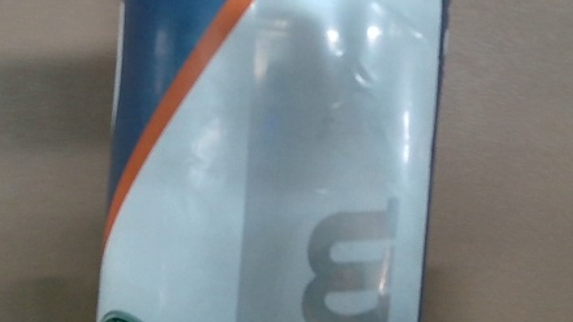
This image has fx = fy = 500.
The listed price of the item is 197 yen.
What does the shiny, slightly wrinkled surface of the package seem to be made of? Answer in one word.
Plastic
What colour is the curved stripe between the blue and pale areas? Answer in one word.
Orange
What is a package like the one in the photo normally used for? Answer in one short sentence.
It is used to hold and protect a product.
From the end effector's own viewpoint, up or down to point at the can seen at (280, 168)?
Direction: up.
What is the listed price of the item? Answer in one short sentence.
The listed price is 197 yen.
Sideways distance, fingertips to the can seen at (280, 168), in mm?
Roughly 7 mm to the right for the can seen at (280, 168).
